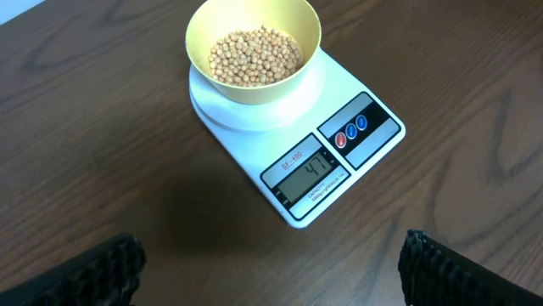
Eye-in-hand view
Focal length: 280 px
Operator: How should I move, left or right, to get my gripper in line with the white scale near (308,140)? Return JSON.
Robot: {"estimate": "right"}
Operator: sideways + vertical offset from gripper axis to the pale-yellow bowl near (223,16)
Use cm. No need to be exact. Return JSON. Positive means right and up.
Robot: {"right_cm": -5, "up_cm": 7}
